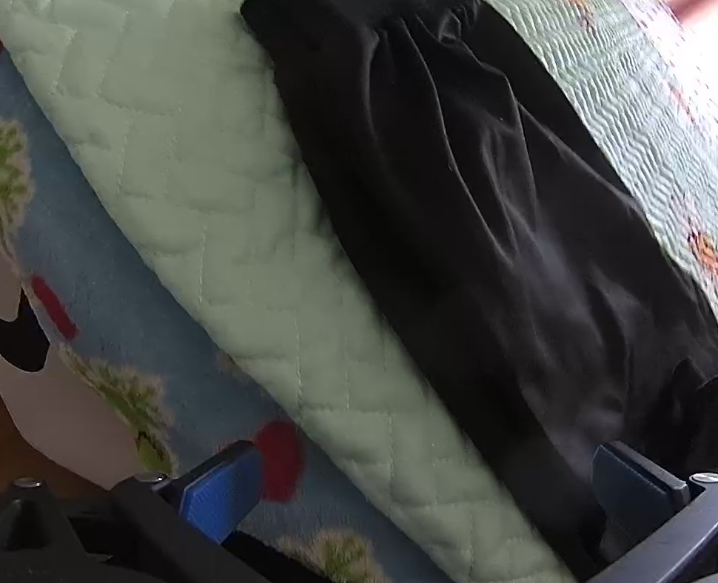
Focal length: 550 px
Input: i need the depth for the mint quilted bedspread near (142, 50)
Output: 0.177m
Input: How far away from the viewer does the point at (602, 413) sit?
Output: 0.232m
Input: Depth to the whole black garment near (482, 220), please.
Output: 0.186m
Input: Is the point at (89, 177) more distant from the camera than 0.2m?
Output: No
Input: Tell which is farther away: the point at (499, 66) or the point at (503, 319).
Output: The point at (499, 66)
